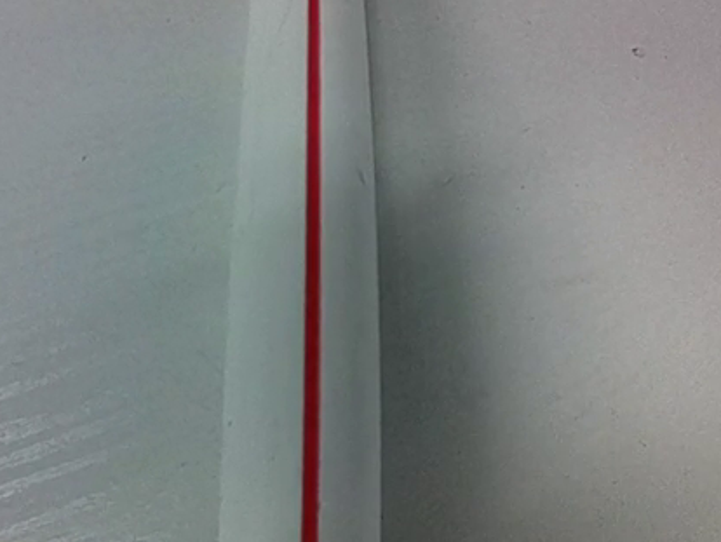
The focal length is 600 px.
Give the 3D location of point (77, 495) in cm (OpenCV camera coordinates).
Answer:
(-4.7, 3.7, 8.7)

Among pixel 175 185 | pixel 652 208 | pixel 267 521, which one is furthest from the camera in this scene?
pixel 652 208

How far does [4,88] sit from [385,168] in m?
0.08

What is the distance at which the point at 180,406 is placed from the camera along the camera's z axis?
0.10 m

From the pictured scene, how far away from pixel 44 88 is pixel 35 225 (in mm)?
33

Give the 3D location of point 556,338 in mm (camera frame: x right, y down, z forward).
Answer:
(40, 13, 117)

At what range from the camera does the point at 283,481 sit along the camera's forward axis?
0.09 metres

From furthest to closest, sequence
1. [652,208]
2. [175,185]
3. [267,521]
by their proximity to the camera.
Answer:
[652,208]
[175,185]
[267,521]

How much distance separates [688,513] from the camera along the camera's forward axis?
0.11 m

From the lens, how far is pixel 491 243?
121 mm

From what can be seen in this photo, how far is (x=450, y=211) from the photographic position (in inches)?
4.76

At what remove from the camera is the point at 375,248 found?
0.11m

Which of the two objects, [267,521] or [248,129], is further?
[248,129]

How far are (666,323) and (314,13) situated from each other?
0.10 meters

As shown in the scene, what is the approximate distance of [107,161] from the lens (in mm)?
108

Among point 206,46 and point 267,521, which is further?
point 206,46

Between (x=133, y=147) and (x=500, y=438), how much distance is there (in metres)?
0.09

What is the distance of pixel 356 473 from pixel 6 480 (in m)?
0.06

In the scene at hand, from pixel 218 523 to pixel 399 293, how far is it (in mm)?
53

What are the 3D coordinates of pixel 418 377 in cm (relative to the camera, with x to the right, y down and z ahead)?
(1.1, 1.9, 10.8)

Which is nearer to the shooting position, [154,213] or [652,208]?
[154,213]

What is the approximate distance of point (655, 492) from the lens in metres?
0.11

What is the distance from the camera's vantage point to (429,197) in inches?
4.76
